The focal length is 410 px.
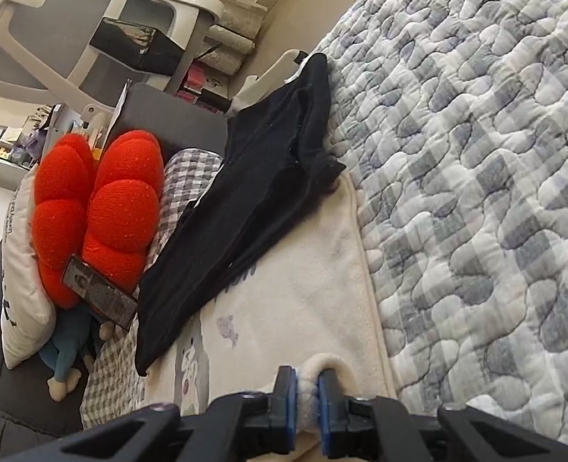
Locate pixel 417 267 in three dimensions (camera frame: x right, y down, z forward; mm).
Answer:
(64, 17, 192)

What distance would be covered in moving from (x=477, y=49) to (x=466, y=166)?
0.250 feet

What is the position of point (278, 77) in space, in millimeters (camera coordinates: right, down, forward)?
(-23, -557, 1424)

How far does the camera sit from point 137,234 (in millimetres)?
680

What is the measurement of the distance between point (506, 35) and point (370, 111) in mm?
107

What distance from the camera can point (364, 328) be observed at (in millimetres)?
198

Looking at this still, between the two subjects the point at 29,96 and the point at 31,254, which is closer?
the point at 31,254

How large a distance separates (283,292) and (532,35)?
8.67 inches

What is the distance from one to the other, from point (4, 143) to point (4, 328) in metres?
0.936

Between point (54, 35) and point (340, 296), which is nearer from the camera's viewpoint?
point (340, 296)

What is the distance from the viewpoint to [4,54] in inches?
32.70

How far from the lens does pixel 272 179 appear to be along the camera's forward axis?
29.5 cm

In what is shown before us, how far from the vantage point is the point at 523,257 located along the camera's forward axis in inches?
5.68

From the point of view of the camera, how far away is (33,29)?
0.852 m

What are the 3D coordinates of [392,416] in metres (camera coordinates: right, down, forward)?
(0.024, 0.041, 0.084)

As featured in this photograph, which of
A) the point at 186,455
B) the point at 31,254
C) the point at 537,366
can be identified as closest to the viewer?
the point at 186,455

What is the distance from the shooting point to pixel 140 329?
20.57 inches

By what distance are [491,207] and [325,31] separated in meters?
1.415

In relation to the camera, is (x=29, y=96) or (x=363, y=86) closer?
(x=363, y=86)

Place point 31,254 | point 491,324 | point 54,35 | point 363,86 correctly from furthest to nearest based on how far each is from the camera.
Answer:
point 54,35
point 31,254
point 363,86
point 491,324

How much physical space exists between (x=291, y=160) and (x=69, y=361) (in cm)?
84.4

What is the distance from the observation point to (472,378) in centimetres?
14.5

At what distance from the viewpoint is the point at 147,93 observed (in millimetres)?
943
